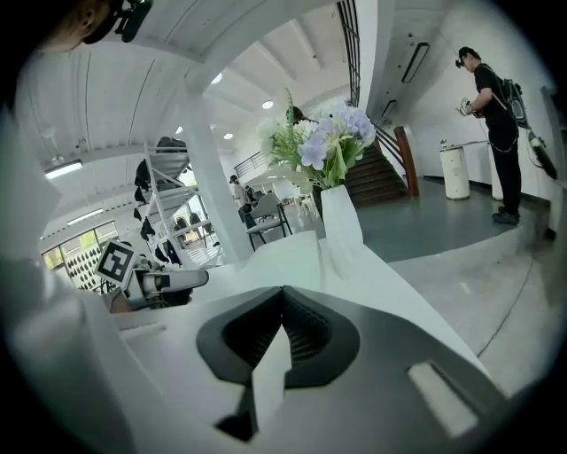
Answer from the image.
Operator: i need the depth for the spot at (x=313, y=296)
Roughly is fine.
Robot: Its depth is about 8 centimeters.
Operator: Locate the white vase with one point.
Robot: (x=341, y=226)
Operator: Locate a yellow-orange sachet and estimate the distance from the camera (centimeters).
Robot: I don't see the yellow-orange sachet anywhere in the frame.
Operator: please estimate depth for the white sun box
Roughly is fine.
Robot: The camera can't see the white sun box from here.
